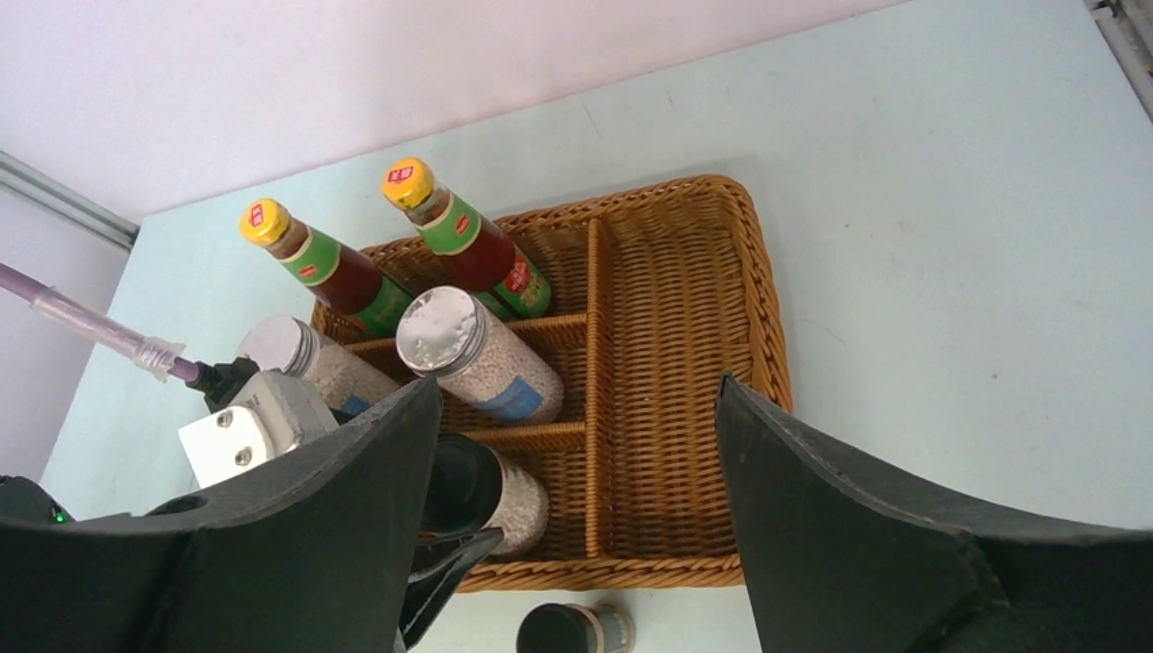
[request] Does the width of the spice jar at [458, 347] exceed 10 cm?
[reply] Nope
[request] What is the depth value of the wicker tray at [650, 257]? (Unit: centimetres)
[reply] Maybe 50.3 cm.
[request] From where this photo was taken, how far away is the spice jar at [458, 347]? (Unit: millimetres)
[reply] That's 348 mm.
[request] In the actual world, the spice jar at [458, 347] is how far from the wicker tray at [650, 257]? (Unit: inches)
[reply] approx 8.5 in
